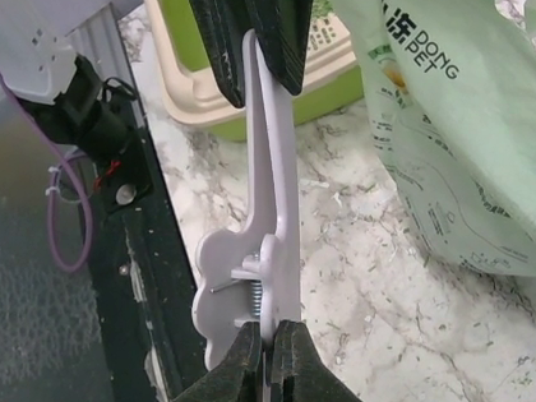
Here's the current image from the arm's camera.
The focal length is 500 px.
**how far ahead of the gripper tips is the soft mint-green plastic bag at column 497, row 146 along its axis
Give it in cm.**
14.0 centimetres

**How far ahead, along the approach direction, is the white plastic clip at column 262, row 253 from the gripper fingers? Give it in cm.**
1.1 centimetres

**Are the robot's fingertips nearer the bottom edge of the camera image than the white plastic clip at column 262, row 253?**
Yes

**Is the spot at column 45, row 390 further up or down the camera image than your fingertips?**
Down

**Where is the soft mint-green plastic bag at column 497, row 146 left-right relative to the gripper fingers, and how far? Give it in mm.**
Right 117 millimetres

